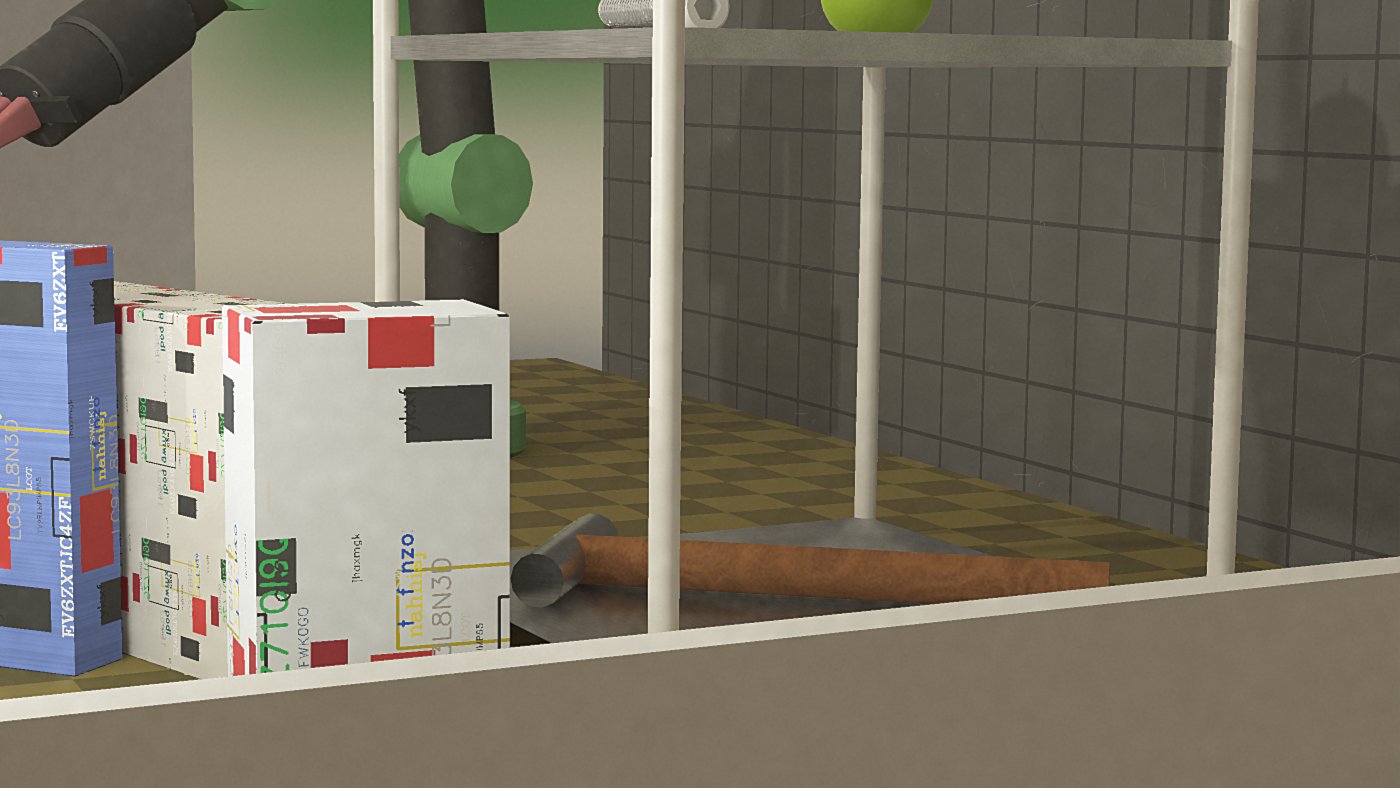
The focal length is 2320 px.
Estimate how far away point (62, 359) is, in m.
1.018
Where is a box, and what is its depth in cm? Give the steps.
Location: (365, 482)
Edges: (225, 490), (508, 485)
Size in the image = √((508 − 225)² + (490 − 485)²) = 283 px
True size ≈ 11.4 cm
Depth = focal length × true size ÷ size in the image = 2320 × 11.4 ÷ 283 = 93.5 cm
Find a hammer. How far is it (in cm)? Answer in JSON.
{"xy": [790, 570], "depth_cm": 114.8}
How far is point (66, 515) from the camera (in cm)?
102.8
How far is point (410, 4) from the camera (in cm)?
161.5
